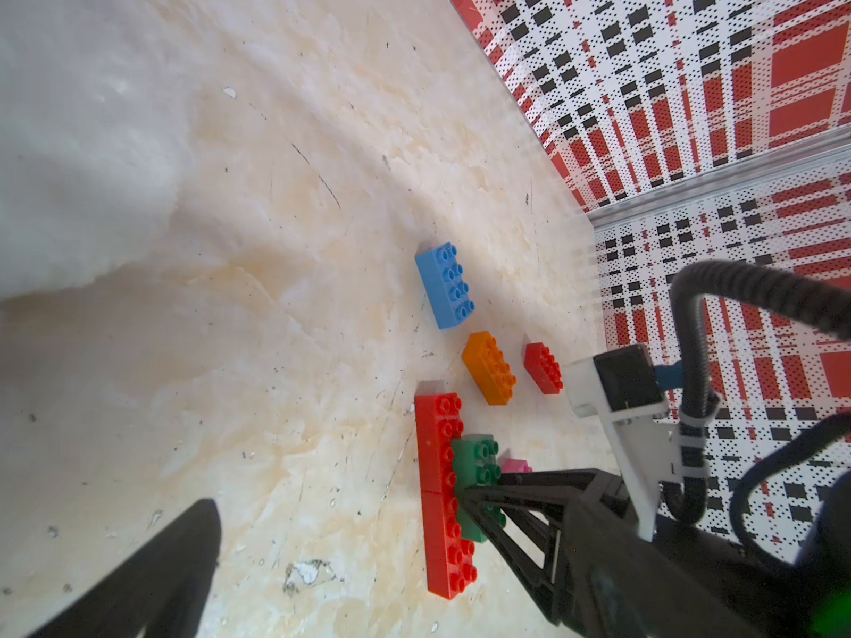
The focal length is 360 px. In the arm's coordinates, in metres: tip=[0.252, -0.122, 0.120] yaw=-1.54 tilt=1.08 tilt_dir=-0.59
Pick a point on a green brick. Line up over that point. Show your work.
Green brick: pixel (477, 470)
Going straight down, the gripper lands at: (220, 488)
Error right in the image ≈ 0.165 m
Error up in the image ≈ 0.001 m
Image right, in the arm's axes = (cos(yaw), sin(yaw)) = (cos(-1.54), sin(-1.54)) = (0.031, -1.000)
Image up, in the arm's axes = (-sin(yaw), cos(yaw)) = (1.000, 0.031)
Move = error right × image right + error up × image up = 0.165 × (0.031, -1.000) + 0.001 × (1.000, 0.031) = (0.006, -0.165) m
Goal = tip + move = (0.252, -0.122) + (0.006, -0.165) = (0.258, -0.287) m
Distance to move = √(0.006² + (-0.165)²) = 0.165 m
Lined up to begin with (within 0.02 m)? 0.165 ≥ 0.02, so no
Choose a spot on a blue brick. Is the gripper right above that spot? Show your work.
Blue brick: pixel (452, 307)
Going straight down, the gripper lands at: (220, 488)
Error right in the image ≈ 0.165 m
Error up in the image ≈ 0.120 m
Image right, in the arm's axes = (cos(yaw), sin(yaw)) = (cos(-1.54), sin(-1.54)) = (0.031, -1.000)
Image up, in the arm's axes = (-sin(yaw), cos(yaw)) = (1.000, 0.031)
Move = error right × image right + error up × image up = 0.165 × (0.031, -1.000) + 0.120 × (1.000, 0.031) = (0.125, -0.161) m
Goal = tip + move = (0.252, -0.122) + (0.125, -0.161) = (0.377, -0.283) m
Distance to move = √(0.125² + (-0.161)²) = 0.204 m
Lined up (within 0.02 m)? 0.204 ≥ 0.02, so no
